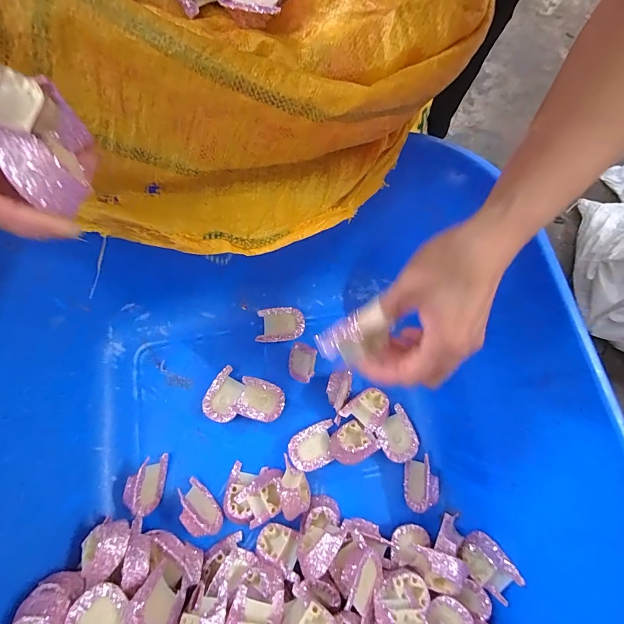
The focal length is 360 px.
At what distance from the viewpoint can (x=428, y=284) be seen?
23.3 centimetres

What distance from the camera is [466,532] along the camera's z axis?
366mm

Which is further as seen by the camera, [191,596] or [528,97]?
[528,97]

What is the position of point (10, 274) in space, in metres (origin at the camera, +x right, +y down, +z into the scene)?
(-0.267, -0.033, 0.321)

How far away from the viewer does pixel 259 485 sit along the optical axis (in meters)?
0.36

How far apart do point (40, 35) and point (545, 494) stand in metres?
0.49

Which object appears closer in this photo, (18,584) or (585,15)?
(18,584)

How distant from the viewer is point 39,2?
8.19 inches

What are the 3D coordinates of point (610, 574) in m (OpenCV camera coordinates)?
(0.221, 0.194, 0.267)

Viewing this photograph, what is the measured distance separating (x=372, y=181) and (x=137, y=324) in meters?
0.31

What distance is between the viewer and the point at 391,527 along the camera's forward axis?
37.1 centimetres

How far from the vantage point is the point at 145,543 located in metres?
0.32

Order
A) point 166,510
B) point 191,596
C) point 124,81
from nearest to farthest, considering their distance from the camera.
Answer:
point 124,81, point 191,596, point 166,510

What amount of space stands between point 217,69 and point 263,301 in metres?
0.26

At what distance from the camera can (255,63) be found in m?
0.22

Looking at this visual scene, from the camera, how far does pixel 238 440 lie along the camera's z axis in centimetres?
40.4

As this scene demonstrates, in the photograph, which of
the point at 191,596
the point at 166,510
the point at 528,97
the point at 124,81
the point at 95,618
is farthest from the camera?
the point at 528,97

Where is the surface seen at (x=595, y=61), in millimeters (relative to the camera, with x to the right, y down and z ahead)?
(166, -146, 211)

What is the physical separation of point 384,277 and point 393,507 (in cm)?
25.8

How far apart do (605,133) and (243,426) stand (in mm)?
394

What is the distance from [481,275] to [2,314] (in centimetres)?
39.4

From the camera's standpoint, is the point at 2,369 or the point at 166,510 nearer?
the point at 2,369

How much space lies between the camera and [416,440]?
1.275 ft
